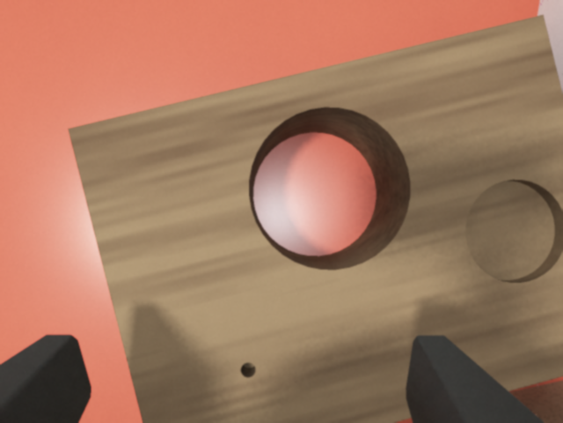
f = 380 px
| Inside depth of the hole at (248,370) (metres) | 0.007 metres |
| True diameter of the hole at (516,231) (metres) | 0.030 metres |
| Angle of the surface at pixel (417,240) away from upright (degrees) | 90 degrees |
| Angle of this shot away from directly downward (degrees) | 2 degrees |
